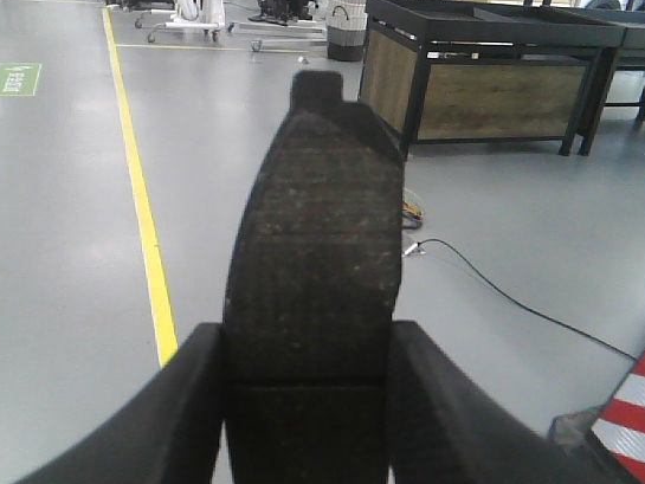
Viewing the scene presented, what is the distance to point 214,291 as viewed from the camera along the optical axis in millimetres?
1873

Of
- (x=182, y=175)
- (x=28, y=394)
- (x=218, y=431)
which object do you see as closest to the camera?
(x=218, y=431)

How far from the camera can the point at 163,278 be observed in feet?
6.259

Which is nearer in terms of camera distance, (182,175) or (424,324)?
(424,324)

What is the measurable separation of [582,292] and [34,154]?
238.0 centimetres

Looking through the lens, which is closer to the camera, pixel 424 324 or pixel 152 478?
pixel 152 478

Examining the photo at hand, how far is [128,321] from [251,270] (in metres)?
1.696

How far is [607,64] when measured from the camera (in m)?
3.199

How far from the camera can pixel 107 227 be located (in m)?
2.150

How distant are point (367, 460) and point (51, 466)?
5.9cm

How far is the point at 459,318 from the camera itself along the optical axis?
191.2 centimetres

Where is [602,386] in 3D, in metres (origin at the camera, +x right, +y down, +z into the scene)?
(0.799, 0.410, 1.714)

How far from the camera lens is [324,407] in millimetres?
114

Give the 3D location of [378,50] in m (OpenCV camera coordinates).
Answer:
(0.310, -1.068, 3.212)

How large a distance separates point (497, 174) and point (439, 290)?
4.132 ft

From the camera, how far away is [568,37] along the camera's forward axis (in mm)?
2968

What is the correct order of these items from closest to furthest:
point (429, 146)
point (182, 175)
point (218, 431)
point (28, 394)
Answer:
point (218, 431), point (28, 394), point (182, 175), point (429, 146)

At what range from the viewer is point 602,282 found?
2.232 m

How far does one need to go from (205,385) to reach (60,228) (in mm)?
2215

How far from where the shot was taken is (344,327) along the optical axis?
0.112m

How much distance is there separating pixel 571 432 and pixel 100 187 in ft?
6.374

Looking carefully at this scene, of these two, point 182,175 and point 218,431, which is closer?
point 218,431

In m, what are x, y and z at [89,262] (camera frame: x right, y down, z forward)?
(-0.779, 0.067, 1.943)
